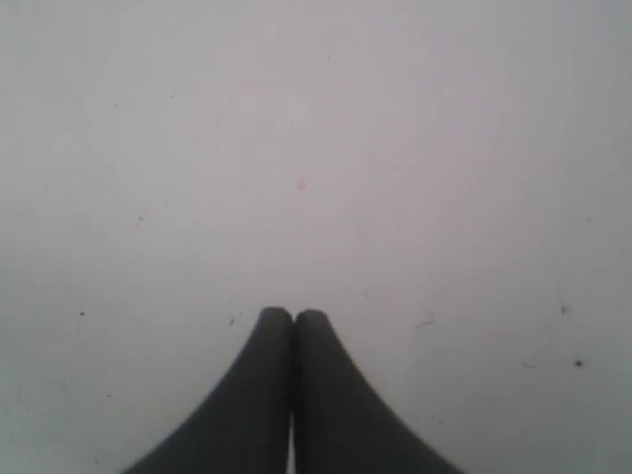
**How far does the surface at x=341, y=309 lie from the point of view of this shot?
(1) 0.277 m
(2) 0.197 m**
(2)

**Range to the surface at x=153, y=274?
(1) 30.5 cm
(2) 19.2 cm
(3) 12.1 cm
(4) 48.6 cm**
(2)

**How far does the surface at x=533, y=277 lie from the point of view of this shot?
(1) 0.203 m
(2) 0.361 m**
(1)

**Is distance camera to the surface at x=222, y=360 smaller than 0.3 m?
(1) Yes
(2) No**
(1)

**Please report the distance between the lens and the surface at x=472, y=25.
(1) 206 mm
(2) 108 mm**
(1)

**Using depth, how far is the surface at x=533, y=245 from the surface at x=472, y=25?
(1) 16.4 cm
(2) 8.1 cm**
(2)

